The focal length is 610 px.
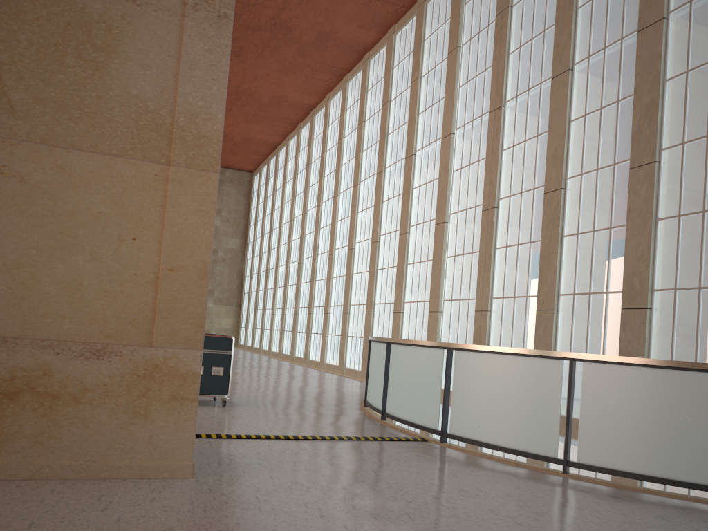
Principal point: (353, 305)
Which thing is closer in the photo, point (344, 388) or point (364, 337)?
point (344, 388)

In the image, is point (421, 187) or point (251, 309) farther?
point (251, 309)

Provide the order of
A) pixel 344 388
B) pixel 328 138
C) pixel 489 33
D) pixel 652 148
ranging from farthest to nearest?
pixel 328 138 > pixel 489 33 > pixel 344 388 > pixel 652 148

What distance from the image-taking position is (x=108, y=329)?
6704 mm

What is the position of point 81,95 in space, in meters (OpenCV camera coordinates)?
(-2.96, -2.28, 6.65)

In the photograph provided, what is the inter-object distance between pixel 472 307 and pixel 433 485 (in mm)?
14608

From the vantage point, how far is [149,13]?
6919 millimetres

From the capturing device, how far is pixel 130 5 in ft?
22.4

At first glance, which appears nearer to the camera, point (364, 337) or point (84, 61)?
point (84, 61)

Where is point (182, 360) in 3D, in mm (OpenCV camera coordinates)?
(-1946, 625, 6956)

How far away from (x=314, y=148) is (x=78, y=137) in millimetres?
36794

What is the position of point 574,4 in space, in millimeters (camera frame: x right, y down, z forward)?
(6410, -8765, 17810)

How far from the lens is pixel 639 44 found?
50.2 feet

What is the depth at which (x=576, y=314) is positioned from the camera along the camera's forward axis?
1672cm

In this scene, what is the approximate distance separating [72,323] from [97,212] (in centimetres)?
124

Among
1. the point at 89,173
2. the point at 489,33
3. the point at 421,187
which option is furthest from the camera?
the point at 421,187

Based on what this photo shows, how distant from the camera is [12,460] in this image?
20.7ft

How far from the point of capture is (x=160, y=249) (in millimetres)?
6915

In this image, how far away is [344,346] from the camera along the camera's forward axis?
108 feet

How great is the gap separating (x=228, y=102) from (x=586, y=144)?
1246 inches

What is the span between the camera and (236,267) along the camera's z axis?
61.1m

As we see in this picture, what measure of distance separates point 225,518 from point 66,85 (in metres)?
4.83

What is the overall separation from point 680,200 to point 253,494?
39.7 feet
